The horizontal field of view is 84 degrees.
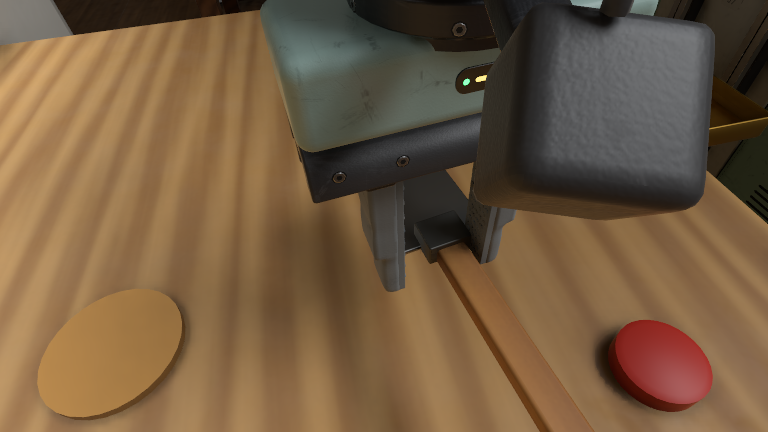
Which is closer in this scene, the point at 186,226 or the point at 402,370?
the point at 402,370

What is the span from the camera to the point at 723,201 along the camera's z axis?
0.353 meters

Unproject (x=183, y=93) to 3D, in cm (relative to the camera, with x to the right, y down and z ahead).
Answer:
(-24.1, -14.7, 51.2)

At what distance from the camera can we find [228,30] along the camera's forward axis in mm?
627

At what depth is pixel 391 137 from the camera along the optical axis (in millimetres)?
126

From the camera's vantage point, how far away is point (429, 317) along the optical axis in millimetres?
294

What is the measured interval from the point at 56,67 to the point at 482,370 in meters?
0.660

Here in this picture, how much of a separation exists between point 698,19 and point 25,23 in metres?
1.091

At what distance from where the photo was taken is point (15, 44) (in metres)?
0.630

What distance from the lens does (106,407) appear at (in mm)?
257

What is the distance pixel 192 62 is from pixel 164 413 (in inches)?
18.17

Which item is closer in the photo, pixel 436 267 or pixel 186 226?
pixel 436 267

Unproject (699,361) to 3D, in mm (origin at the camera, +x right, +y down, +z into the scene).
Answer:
(185, 85, 249)

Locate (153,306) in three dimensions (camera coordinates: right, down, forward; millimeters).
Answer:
(-164, 65, 304)

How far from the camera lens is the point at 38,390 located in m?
0.272

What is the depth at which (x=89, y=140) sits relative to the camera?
45.6cm

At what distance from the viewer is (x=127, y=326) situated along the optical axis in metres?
0.294

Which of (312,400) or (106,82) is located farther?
(106,82)

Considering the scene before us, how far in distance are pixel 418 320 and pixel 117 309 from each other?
0.702 feet

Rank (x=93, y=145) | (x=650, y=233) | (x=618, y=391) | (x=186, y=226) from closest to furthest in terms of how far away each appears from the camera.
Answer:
(x=618, y=391), (x=650, y=233), (x=186, y=226), (x=93, y=145)

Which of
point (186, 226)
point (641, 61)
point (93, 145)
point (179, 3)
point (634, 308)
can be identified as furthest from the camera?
point (179, 3)

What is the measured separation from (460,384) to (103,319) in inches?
9.77

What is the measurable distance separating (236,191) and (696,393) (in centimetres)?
36.6
